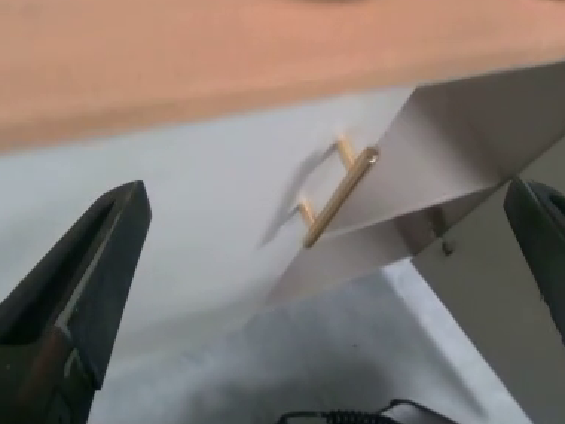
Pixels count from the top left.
- The spot at pixel (399, 286): how much farther than the spot at pixel (421, 128)?
- 28.2 cm
- The spot at pixel (275, 31) — depth?
- 21.1 cm
- what depth is the spot at pixel (149, 0) at
- 19.7 cm
- The spot at pixel (214, 43) is how far from the camera?
- 19.5 cm
